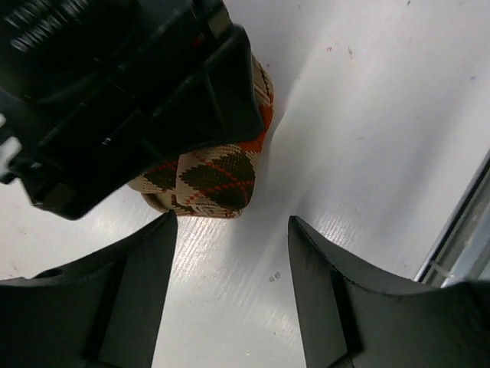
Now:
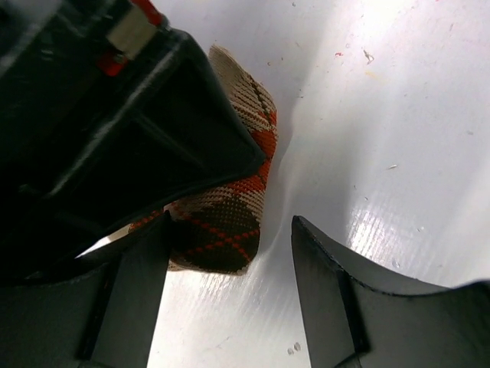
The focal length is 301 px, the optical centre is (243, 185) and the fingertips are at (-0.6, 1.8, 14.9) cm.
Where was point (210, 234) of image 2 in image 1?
[226, 176]
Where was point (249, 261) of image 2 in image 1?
[246, 204]
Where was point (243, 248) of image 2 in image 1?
[246, 192]
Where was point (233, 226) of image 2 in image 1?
[241, 174]
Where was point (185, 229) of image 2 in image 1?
[206, 172]
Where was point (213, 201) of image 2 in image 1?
[228, 152]
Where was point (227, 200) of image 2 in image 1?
[237, 154]
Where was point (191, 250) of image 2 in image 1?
[211, 188]
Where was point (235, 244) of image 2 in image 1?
[242, 188]
